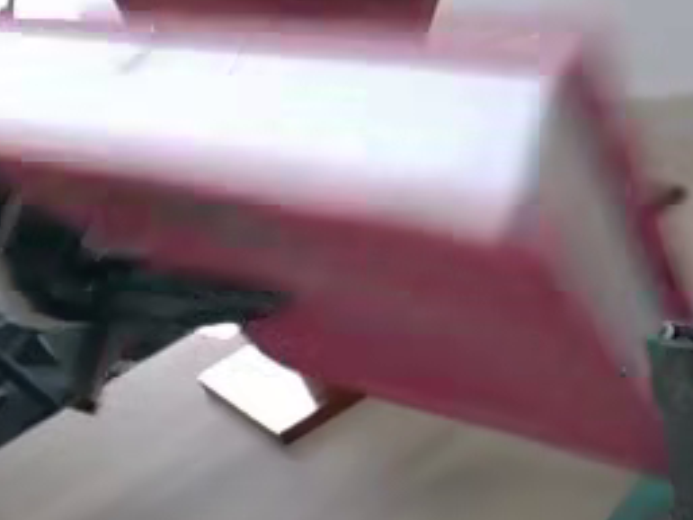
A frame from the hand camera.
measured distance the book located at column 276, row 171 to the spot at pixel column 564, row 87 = 1.8 inches
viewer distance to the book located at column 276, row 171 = 7.0 inches
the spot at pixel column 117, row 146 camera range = 7.6 inches
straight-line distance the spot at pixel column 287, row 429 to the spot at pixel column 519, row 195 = 17.1 inches
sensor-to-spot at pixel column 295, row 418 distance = 23.0 inches
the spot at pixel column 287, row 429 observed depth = 22.7 inches
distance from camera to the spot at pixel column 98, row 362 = 14.9 inches
